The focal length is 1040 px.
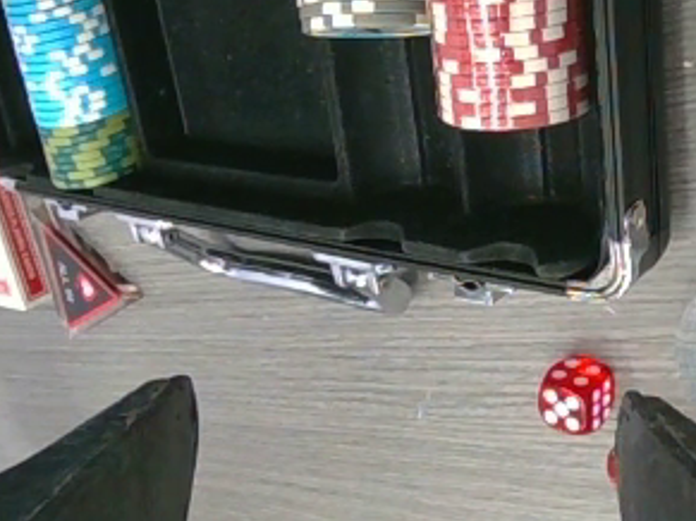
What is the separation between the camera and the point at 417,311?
36.1 centimetres

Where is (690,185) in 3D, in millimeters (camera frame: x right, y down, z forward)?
(92, -20, 273)

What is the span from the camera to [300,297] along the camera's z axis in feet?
1.316

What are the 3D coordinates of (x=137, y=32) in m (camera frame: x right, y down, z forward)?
(-0.074, -0.081, 0.374)

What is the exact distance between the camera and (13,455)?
2.141 feet

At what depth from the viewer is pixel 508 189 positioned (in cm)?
29.2

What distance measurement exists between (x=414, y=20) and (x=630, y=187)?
7.1cm

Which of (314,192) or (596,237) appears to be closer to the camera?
(596,237)

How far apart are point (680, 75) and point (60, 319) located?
1.141ft

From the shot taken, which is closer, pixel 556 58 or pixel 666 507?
pixel 666 507

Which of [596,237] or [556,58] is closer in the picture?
[556,58]

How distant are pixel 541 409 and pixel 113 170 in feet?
0.583

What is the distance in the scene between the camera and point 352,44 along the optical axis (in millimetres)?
307

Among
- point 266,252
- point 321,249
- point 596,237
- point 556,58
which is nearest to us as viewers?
point 556,58

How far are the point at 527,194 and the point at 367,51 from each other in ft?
0.212

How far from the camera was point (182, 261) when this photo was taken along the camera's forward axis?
444 mm

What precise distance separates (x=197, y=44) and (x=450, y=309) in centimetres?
12.9

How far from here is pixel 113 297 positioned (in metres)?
0.477

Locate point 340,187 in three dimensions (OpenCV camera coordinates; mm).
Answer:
(-2, -23, 324)

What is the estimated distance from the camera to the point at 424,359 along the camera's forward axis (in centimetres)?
36.8

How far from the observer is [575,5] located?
239 mm

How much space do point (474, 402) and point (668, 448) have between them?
0.250 meters

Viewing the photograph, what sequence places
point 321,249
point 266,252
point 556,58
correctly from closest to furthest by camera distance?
point 556,58
point 321,249
point 266,252
